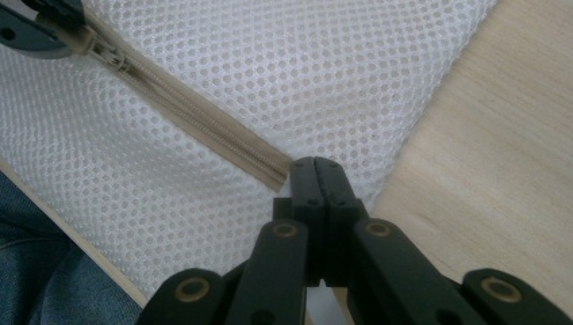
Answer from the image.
How far into the scene is the zipper located at 196,110, counting from the camera in cm? No need to be exact. Digits only. Answer: 11
Estimate how far from the lens the slider located at 102,50 is. Report lengths in cm. No need to be exact. Digits only. Answer: 12
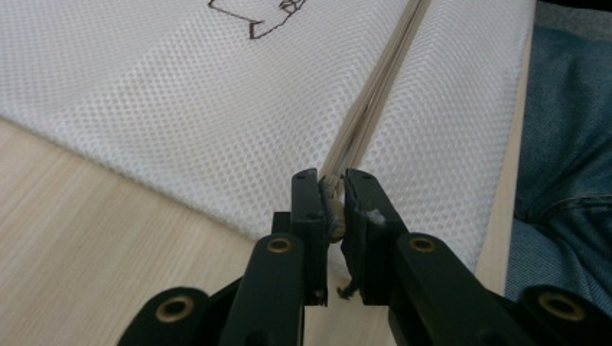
How far into the scene is the zipper located at 374,92, counting from the camera in cm? No need to be exact. Digits only. Answer: 17
Estimate how far from the lens pixel 240,94 is. Report lengths in cm. No need to be exact. Digits only. Answer: 18
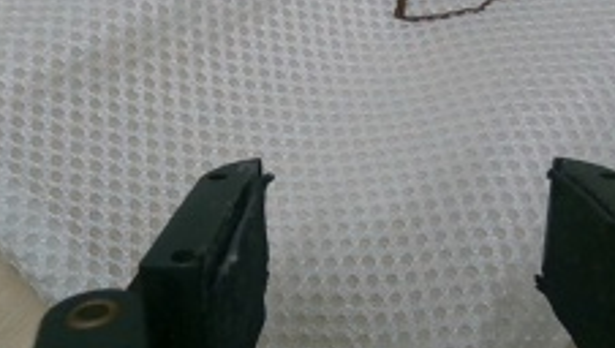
How far into the scene is pixel 512,150, counting from the camera in cm? No need to be exact. Digits only. Answer: 14
Estimate how far from the lens pixel 12,137 is. Report lengths in cm. No need to be exact. Digits only. Answer: 14
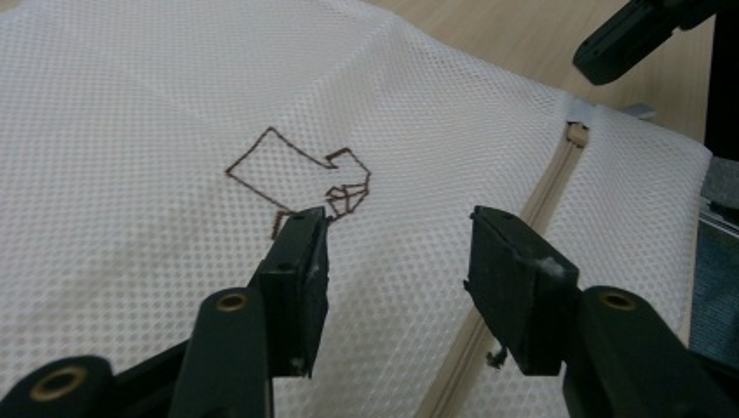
How far into the scene is the brown outline emblem located at 304,178, counting from the camera in cm? No need to be exact. Digits only. Answer: 18
Estimate how far from the lens pixel 101,108 is. Report lengths in cm. No need to be exact. Digits only. Answer: 18
